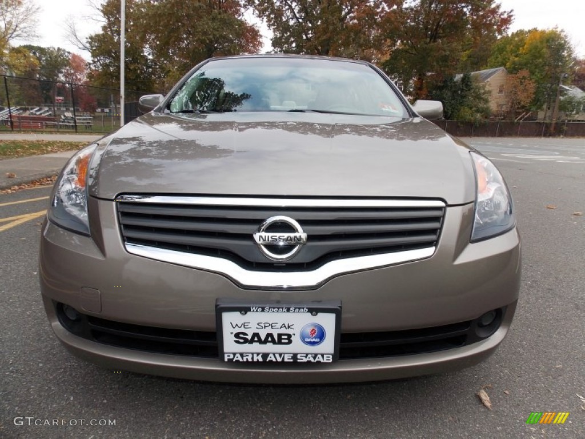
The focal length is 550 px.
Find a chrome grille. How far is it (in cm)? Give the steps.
Location: (247, 216)
Opposite edges: (121, 226), (439, 228)
Size in the image = √((439 - 121)² + (228 - 226)²) = 318 px
Physical size ≈ 93.1 cm
Distance from the camera = focal length · physical size / size in the image = 550 · 93.1 / 318 = 161.0 cm
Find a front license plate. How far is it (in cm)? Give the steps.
Location: (278, 332)
Opposite edges: (217, 331), (338, 333)
Size in the image = √((338 - 217)² + (333 - 331)²) = 121 px
Physical size ≈ 34.1 cm
Distance from the camera = focal length · physical size / size in the image = 550 · 34.1 / 121 = 155.0 cm
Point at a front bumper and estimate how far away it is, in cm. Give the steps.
Location: (359, 294)
Opposite edges: (43, 297), (513, 304)
Size in the image = √((513 - 43)² + (304 - 297)²) = 470 px
Physical size ≈ 136.4 cm
Distance from the camera = focal length · physical size / size in the image = 550 · 136.4 / 470 = 159.6 cm
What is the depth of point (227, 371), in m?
1.593
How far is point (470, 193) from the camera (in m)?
1.726
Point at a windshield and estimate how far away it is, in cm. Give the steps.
Location: (286, 88)
Opposite edges: (183, 87), (395, 94)
Size in the image = √((395 - 183)² + (94 - 87)²) = 212 px
Physical size ≈ 105.6 cm
Distance from the camera = focal length · physical size / size in the image = 550 · 105.6 / 212 = 274.0 cm
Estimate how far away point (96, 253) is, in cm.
161.7
